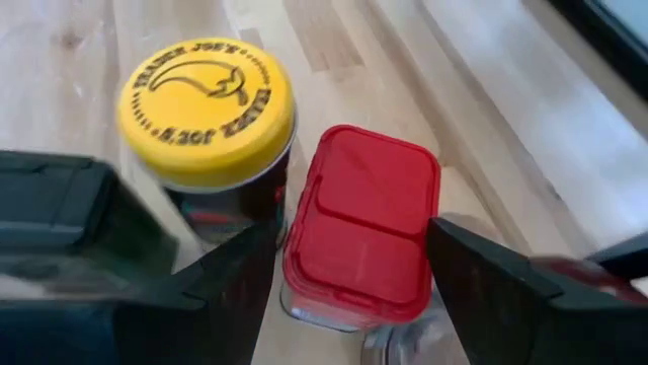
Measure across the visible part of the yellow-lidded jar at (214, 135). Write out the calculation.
True size ~ 3.9 cm
Opposite edges: (145, 163), (292, 104)
Size in pixels = sqrt((292 - 145)**2 + (163 - 104)**2) = 158 px
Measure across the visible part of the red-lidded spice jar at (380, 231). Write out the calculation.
True size ~ 4.2 cm
Opposite edges: (297, 211), (427, 243)
Size in pixels = sqrt((427 - 297)**2 + (243 - 211)**2) = 134 px
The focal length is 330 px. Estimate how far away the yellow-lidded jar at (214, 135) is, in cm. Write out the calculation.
Depth = focal length * true size / size in pixels = 330 * 3.9 / 158 = 8.1 cm
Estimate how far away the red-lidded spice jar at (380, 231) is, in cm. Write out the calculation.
Depth = focal length * true size / size in pixels = 330 * 4.2 / 134 = 10.3 cm
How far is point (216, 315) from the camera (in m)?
0.061
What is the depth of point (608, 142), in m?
0.241
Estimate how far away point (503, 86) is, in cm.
25.3
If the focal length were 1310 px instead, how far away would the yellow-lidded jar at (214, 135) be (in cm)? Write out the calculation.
Depth = focal length * true size / size in pixels = 1310 * 3.9 / 158 = 32.3 cm
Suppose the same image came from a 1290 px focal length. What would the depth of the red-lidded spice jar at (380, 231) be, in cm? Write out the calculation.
Depth = focal length * true size / size in pixels = 1290 * 4.2 / 134 = 40.4 cm
